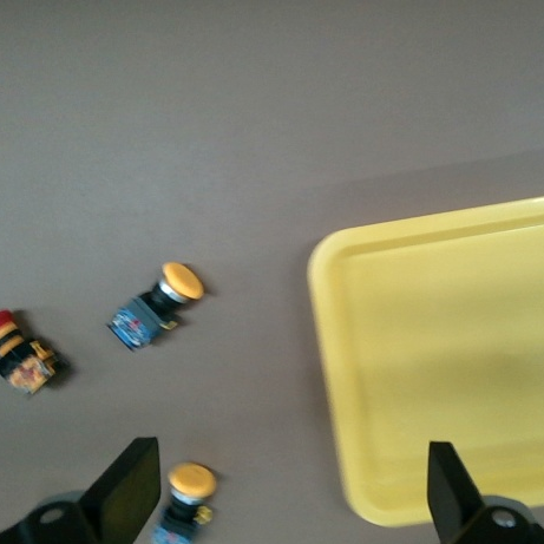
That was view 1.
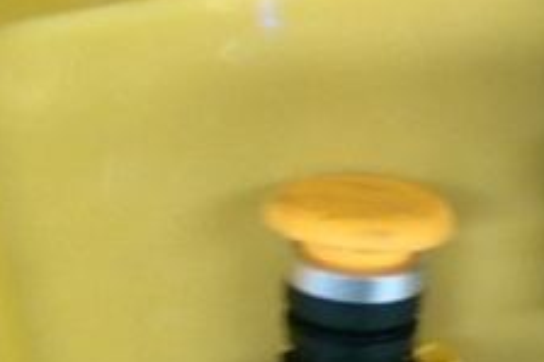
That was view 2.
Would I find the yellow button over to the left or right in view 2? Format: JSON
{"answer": "right"}
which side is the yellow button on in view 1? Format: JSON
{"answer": "left"}
